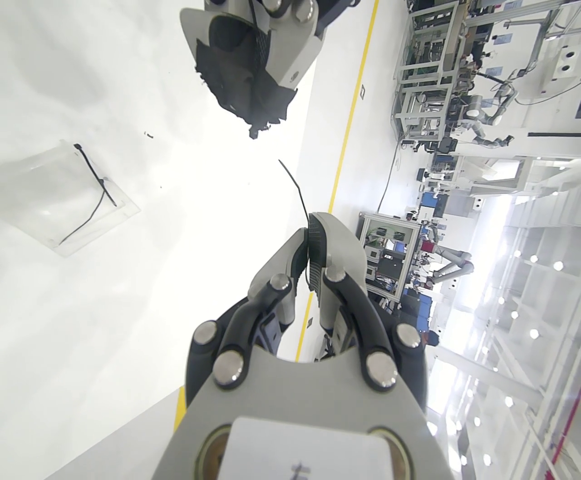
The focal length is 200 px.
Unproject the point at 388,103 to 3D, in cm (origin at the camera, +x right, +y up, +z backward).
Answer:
(128.2, 191.9, -320.0)

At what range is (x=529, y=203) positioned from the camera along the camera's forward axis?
4712 mm

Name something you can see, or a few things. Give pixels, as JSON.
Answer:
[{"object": "thin black plastic zip tie", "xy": [301, 196]}]

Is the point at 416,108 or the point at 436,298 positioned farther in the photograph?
the point at 436,298

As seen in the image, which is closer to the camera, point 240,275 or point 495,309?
point 240,275

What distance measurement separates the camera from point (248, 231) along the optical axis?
517 millimetres

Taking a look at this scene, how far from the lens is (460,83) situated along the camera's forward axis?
3301mm

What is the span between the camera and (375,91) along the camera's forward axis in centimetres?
266.7

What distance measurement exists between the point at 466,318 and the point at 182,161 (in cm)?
691.9

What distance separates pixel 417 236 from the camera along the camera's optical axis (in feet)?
9.68

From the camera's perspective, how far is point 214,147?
39.3cm

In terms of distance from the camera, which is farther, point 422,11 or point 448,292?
point 448,292

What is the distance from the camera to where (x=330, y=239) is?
10.3 cm

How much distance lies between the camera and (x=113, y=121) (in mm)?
271

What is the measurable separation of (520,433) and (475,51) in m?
7.30

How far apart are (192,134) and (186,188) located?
95mm

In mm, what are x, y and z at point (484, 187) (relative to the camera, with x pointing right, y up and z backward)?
(4596, 963, -5264)

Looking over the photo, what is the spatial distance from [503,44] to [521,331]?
5.84 meters
